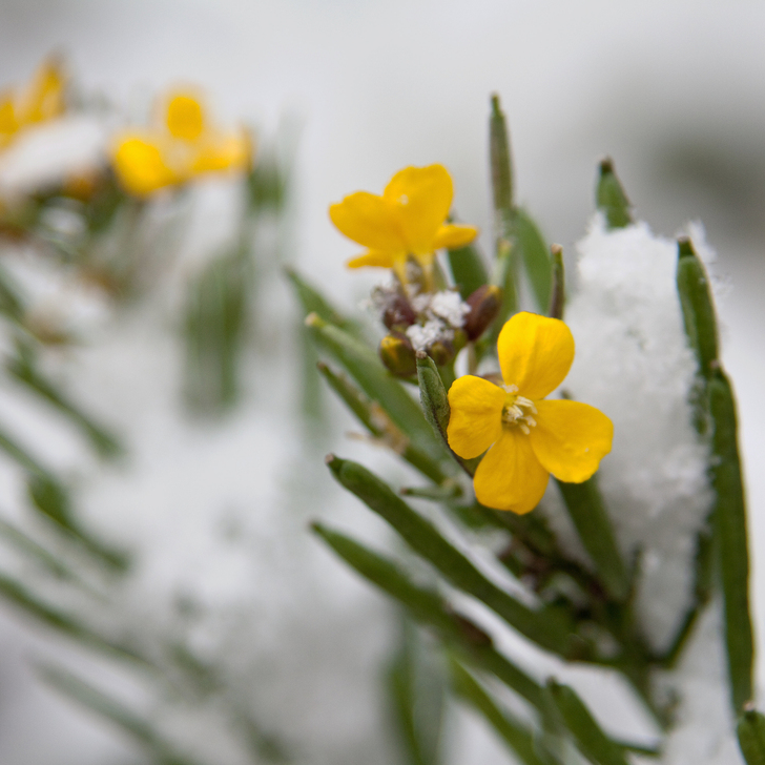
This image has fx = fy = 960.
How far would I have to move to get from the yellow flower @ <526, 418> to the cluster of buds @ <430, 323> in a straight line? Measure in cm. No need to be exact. approximately 1 centimeter
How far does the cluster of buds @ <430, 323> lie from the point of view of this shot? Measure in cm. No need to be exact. approximately 7 centimeters
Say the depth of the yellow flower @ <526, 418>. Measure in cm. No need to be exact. approximately 7 centimeters
